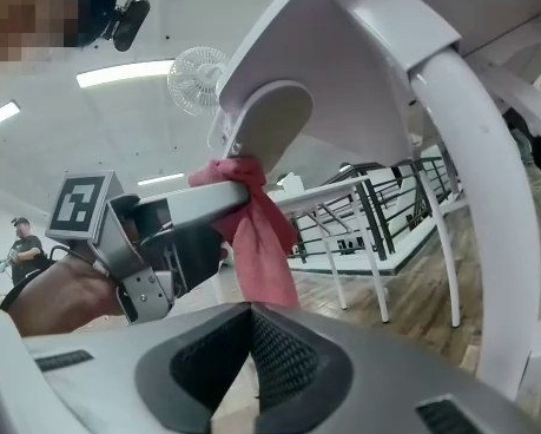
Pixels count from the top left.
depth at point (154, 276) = 126 mm
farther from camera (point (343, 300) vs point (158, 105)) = point (158, 105)
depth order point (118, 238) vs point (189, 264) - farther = point (189, 264)
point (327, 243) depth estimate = 1135 mm
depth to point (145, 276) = 122 mm
